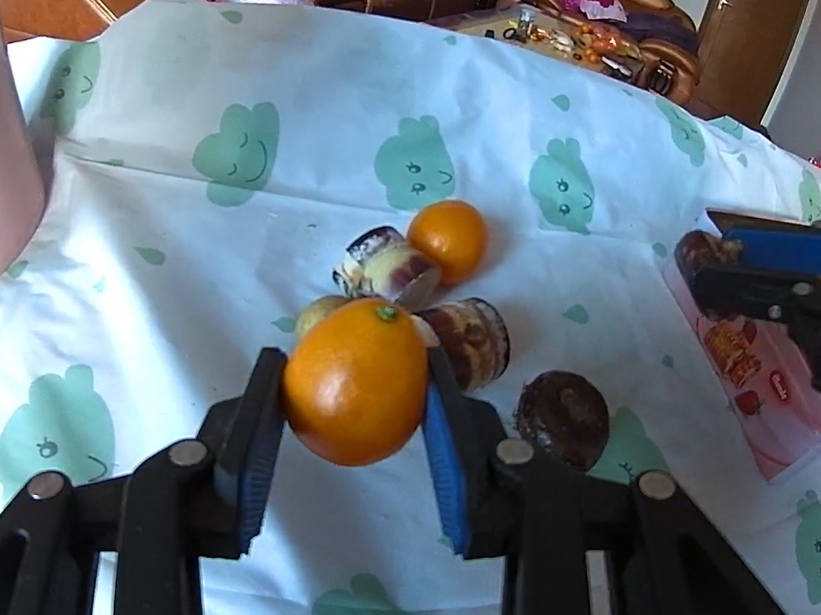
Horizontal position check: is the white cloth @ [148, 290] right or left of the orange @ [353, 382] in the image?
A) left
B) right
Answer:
A
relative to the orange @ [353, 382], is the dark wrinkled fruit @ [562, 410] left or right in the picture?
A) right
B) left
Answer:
A
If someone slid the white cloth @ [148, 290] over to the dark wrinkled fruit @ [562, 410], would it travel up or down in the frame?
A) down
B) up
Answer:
A
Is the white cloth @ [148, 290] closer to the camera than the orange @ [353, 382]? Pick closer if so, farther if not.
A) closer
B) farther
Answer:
B
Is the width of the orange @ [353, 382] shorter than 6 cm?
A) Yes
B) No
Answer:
A
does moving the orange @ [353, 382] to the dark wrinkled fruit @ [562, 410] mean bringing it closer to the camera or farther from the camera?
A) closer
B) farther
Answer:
B
